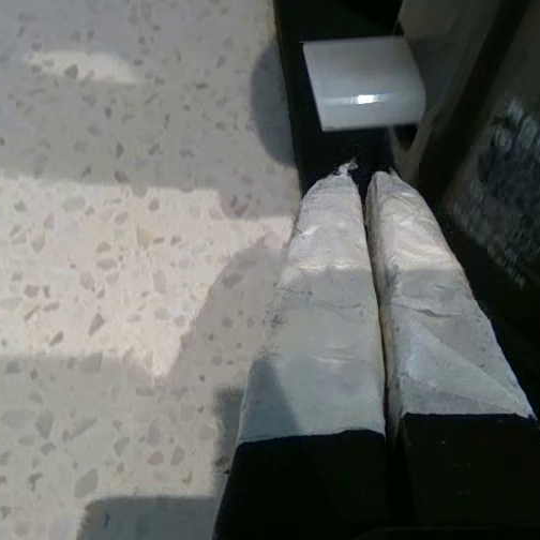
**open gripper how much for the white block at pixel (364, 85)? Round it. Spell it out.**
Two centimetres

